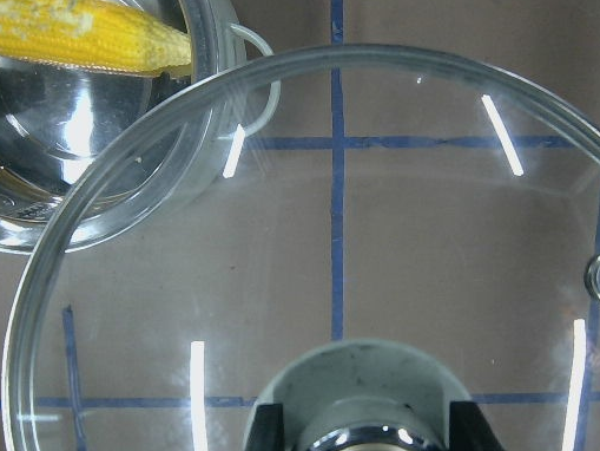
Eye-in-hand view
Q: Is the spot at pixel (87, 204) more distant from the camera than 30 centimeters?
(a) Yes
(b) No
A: b
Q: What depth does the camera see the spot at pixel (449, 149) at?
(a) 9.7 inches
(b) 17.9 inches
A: b
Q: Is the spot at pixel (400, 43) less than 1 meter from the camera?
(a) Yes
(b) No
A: a
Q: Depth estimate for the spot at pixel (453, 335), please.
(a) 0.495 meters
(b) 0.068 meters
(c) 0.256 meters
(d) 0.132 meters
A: a
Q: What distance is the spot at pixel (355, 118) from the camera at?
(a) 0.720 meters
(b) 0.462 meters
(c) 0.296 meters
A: b
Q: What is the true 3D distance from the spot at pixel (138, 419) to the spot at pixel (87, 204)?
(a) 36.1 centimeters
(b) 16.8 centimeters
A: a
